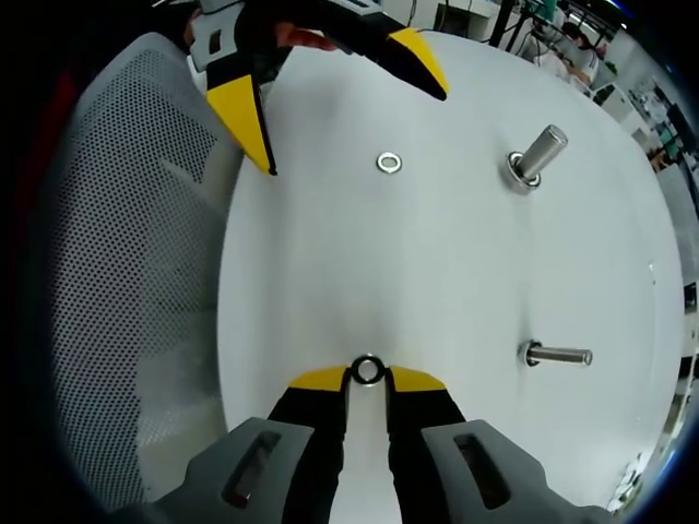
From the lens, the loose washer located at 390,163 is about 0.16 m away.
A straight line from the spot at pixel 355,87 to the loose washer located at 390,163 would be 0.11 m long.
The z-distance from the camera to the spot at pixel 382,395 is 0.12 m.
Depth comparison of the spot at pixel 300,209 and the spot at pixel 355,87: the farther is the spot at pixel 355,87.
The Euclidean distance from the spot at pixel 314,316 to the spot at pixel 300,209 measures 0.07 m.
Of the spot at pixel 284,97 and the spot at pixel 312,284, the more remote from the camera is the spot at pixel 284,97.
